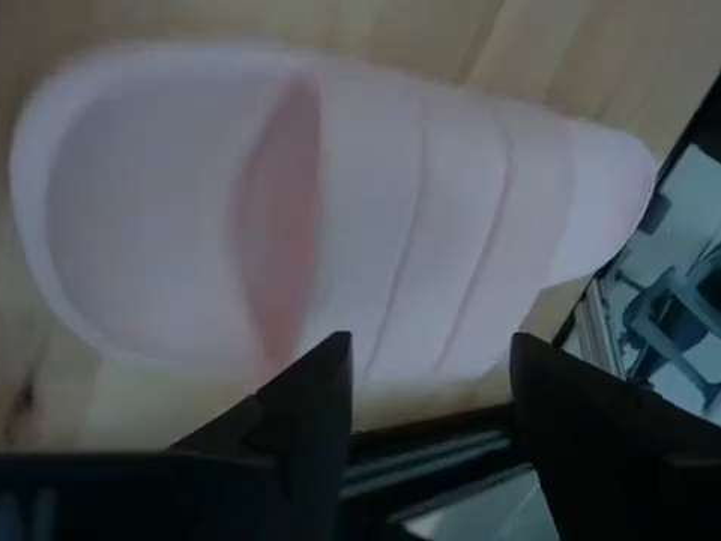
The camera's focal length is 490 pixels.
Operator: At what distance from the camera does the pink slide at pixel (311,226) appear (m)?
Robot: 0.119 m
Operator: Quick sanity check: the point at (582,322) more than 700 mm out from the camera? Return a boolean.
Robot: False
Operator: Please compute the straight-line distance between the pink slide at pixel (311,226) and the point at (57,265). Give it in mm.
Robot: 60 mm
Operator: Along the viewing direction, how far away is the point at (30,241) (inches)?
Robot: 4.4 in
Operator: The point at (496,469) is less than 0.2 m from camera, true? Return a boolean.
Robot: False
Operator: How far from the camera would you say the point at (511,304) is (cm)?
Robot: 15.5 cm
